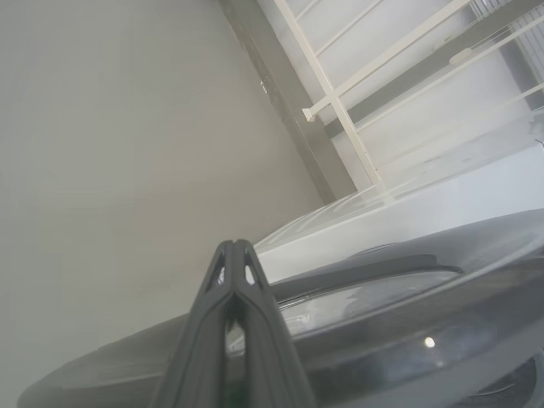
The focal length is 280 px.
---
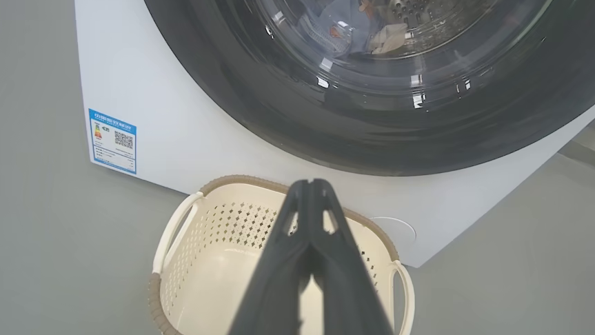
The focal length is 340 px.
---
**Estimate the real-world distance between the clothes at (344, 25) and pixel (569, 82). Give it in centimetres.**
About 23.8 centimeters.

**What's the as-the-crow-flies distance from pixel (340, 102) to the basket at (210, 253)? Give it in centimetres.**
About 30.0 centimeters.

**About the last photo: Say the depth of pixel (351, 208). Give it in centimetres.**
About 51.1 centimeters.

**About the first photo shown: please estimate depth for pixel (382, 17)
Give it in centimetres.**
About 89.8 centimeters.

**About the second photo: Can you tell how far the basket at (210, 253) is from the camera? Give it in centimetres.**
About 51.6 centimeters.

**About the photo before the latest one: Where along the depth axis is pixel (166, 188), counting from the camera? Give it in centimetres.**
About 76.3 centimeters.

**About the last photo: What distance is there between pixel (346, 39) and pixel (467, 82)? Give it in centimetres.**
About 14.4 centimeters.

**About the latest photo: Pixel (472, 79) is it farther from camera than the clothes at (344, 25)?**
No.

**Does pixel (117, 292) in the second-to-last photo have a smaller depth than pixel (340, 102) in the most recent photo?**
No.

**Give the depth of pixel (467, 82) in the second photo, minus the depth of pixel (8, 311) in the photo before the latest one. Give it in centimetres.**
-8.8 centimeters.

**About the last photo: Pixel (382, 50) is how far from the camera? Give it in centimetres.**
About 38.9 centimeters.

